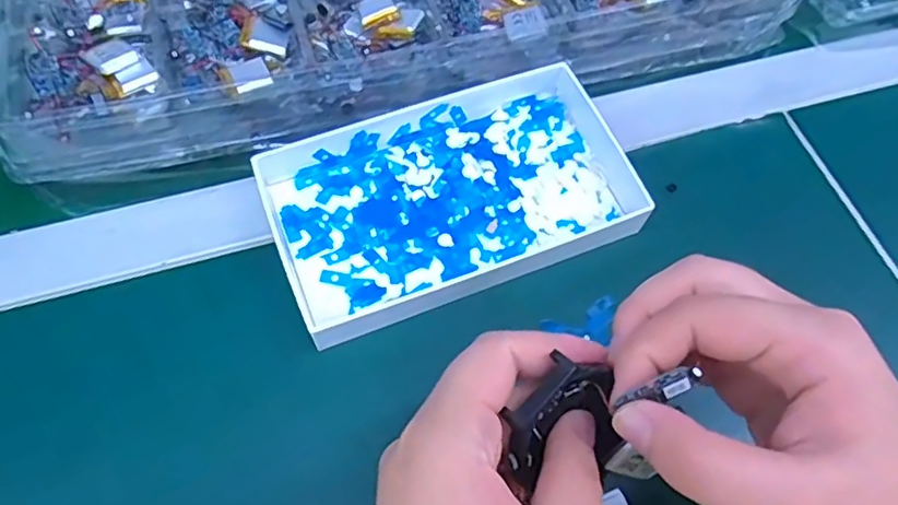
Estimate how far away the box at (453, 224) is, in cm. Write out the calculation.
Endpoints: (278, 255), (612, 133)
Real span ≈ 18.2 cm
Span in the image = sqrt((612 - 278)^2 + (255 - 133)^2) = 356 px
Focal length ≈ 640 px
Depth = focal length * real span / span in the image = 640 * 18.2 / 356 = 32.7 cm
